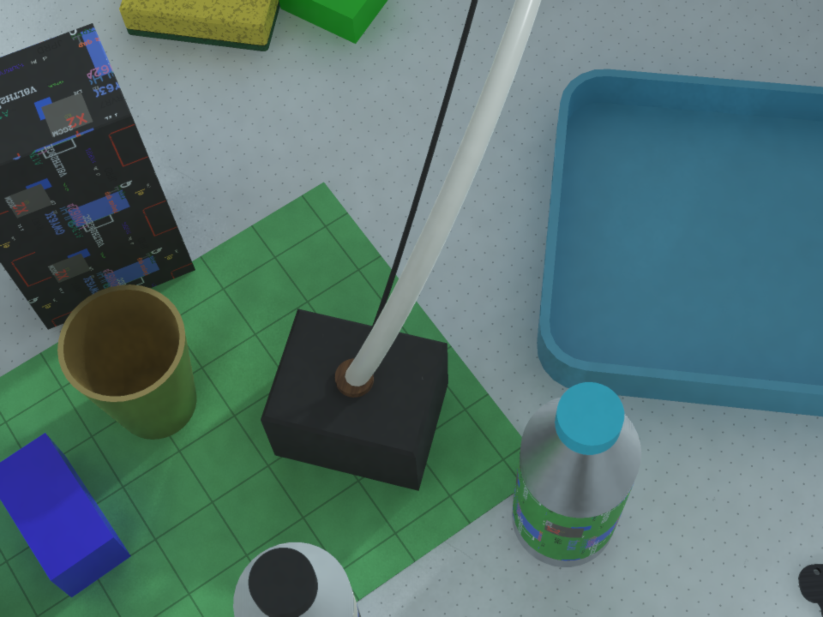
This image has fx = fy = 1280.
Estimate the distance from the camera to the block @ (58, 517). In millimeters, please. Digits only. 684
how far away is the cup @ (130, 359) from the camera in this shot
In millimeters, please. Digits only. 744
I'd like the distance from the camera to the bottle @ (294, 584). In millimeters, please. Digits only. 569
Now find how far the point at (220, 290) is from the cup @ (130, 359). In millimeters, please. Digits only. 74
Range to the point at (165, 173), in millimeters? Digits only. 823
